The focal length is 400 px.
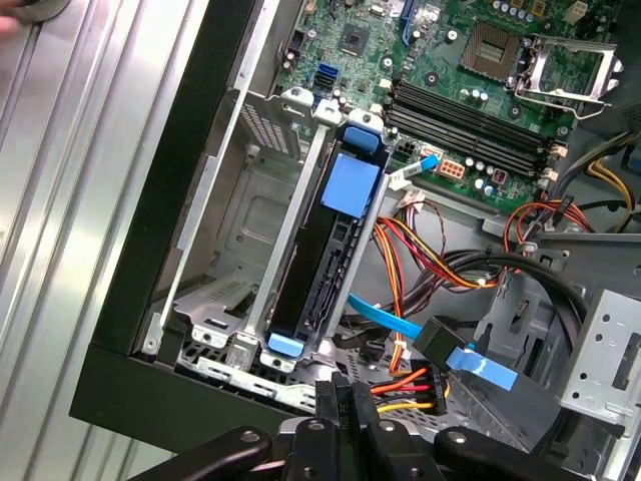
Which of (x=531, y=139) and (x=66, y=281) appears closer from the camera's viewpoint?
(x=531, y=139)

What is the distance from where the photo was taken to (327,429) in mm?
108

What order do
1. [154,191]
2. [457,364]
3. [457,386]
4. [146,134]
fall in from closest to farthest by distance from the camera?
[457,364] → [154,191] → [457,386] → [146,134]

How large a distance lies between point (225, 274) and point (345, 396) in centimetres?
22.2

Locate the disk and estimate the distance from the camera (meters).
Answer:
(318, 272), 0.195 meters

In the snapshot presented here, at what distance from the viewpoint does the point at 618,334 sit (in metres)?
0.190

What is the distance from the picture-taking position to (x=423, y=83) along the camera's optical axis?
1.074ft

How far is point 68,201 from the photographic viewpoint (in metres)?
0.345

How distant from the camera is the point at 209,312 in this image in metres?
0.217

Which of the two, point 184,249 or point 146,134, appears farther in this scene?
point 146,134

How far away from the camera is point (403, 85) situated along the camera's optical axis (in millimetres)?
321

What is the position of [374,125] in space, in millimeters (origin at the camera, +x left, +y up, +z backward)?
(-25, 57, -187)

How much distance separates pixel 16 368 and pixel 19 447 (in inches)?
2.85

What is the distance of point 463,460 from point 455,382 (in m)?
0.231

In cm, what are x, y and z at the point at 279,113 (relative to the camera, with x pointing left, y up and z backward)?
(2.2, 7.0, -21.0)

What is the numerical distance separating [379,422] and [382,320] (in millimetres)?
129

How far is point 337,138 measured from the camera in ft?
0.637

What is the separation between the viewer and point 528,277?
0.956 ft
